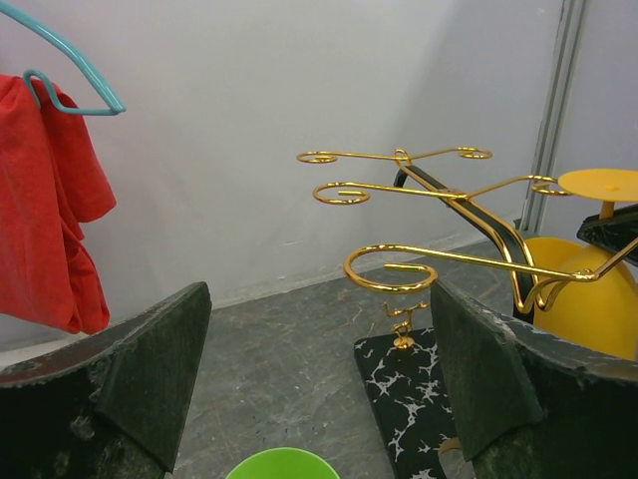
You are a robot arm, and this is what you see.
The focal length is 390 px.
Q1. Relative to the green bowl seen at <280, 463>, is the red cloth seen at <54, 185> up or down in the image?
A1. up

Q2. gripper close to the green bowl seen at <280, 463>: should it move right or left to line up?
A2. left

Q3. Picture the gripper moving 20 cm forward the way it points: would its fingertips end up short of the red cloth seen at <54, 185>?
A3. no

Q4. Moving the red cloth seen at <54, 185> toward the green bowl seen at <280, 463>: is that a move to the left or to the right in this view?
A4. right

